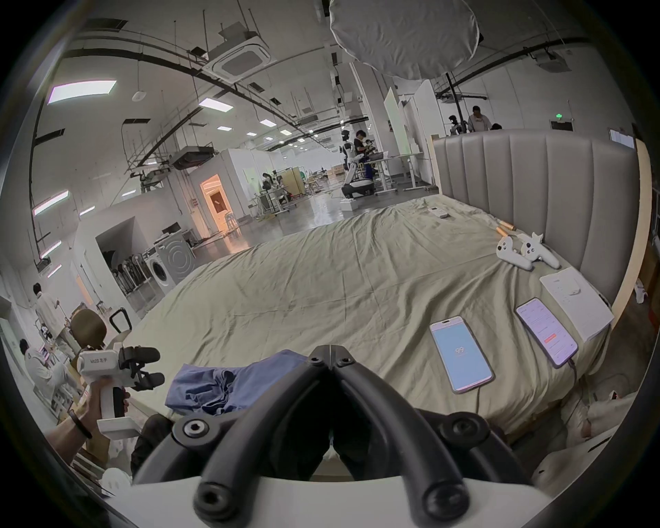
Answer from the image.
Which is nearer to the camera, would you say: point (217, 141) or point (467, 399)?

point (467, 399)

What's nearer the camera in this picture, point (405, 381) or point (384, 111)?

point (405, 381)

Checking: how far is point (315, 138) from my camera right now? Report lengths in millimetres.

6510

